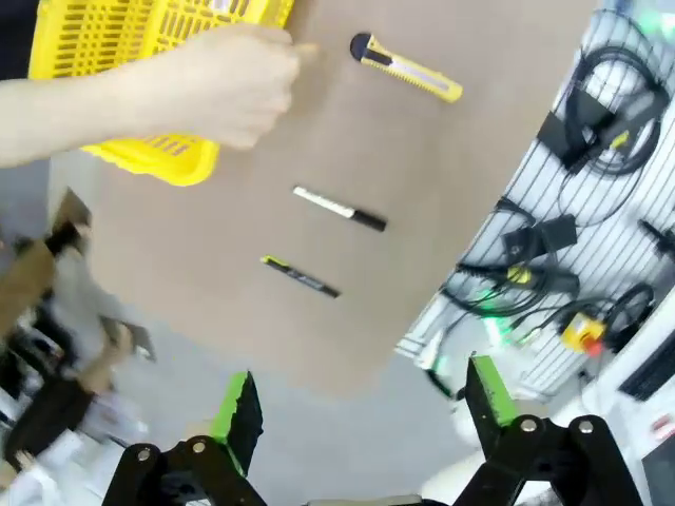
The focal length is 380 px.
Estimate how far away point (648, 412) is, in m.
0.735
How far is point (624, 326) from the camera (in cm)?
67.2
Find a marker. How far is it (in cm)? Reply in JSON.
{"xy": [350, 213], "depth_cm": 51.8}
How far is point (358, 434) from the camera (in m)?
2.314
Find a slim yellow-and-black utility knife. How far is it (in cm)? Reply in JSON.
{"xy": [369, 52], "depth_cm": 40.8}
